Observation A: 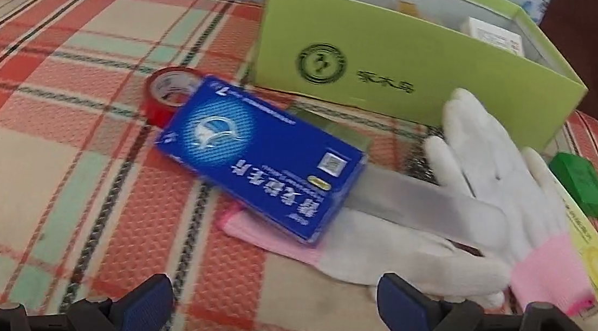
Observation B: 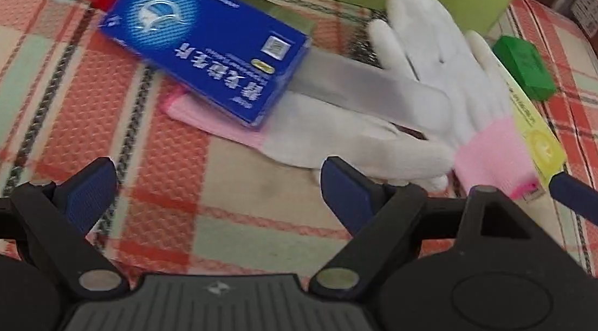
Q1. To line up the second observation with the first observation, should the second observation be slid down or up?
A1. Down

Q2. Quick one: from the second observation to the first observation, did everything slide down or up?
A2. Down

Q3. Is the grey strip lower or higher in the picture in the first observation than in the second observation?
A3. Lower

